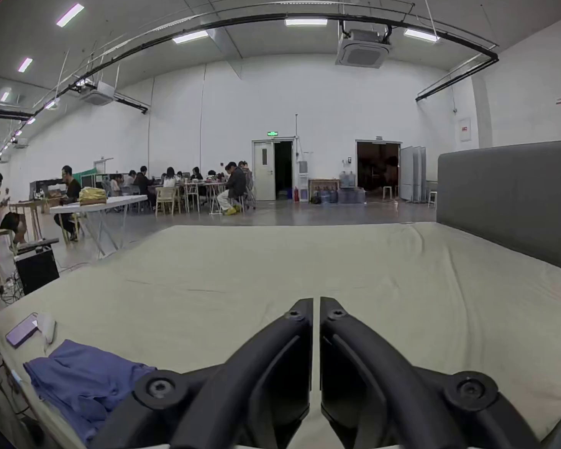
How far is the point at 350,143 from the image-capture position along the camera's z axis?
663.1 cm

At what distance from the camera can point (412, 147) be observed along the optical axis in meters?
5.562

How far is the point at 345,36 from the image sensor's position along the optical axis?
2834mm

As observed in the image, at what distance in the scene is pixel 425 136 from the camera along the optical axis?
616.6cm

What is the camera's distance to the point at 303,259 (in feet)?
2.838

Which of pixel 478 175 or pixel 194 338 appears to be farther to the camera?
pixel 478 175

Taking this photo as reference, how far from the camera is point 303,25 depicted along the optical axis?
14.795ft

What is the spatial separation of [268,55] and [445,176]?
25.619ft

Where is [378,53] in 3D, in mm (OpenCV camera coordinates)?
(1776, -3264, 2991)

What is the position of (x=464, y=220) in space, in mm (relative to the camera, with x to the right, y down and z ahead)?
(1092, -1, 989)

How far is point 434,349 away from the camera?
12.13 inches

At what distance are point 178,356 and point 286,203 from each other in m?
6.480

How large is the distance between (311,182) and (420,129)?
4.472m

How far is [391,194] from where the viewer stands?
713.4cm

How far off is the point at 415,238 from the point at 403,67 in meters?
8.328

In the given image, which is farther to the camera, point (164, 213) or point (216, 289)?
point (164, 213)

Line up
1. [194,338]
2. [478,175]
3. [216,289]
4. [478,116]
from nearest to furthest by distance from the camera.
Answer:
[194,338] → [216,289] → [478,175] → [478,116]

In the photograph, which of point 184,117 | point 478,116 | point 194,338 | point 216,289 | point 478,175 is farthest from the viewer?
point 184,117

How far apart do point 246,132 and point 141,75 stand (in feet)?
18.005

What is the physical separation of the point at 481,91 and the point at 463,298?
28.736ft

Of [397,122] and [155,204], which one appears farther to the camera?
[397,122]

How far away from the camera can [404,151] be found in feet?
19.906

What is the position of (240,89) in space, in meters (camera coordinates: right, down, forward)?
(-1.560, -4.679, 6.632)
